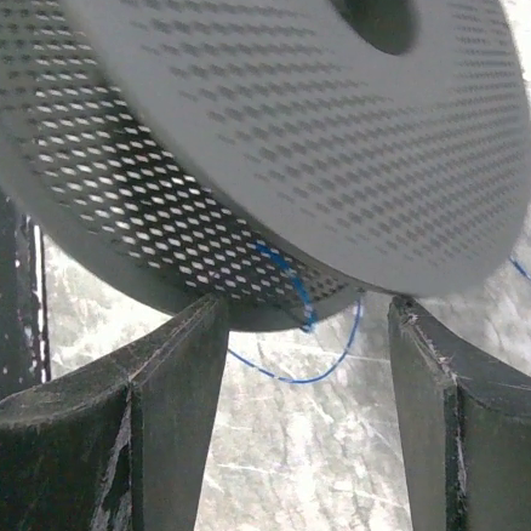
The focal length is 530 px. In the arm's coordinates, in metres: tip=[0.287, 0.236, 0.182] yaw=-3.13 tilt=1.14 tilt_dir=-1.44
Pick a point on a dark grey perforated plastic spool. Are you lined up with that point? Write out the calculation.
Dark grey perforated plastic spool: at (67, 149)
Going straight down, the gripper lands at: (394, 343)
Offset right in the picture ~ -0.059 m
Offset up in the picture ~ 0.041 m
Picture right, in the arm's axes = (cos(yaw), sin(yaw)) = (cos(-3.13), sin(-3.13)) = (-1.000, -0.012)
Picture up, in the arm's axes = (-sin(yaw), cos(yaw)) = (0.012, -1.000)
Move = offset right * picture right + offset up * picture up = -0.059 * (-1.000, -0.012) + 0.041 * (0.012, -1.000) = (0.059, -0.040) m
New position = tip + move = (0.287, 0.236) + (0.059, -0.040) = (0.346, 0.196) m
Length of the move = sqrt(0.059**2 + (-0.040)**2) = 0.071 m
Lined up (within 0.02 m)? 0.071 >= 0.02, so no
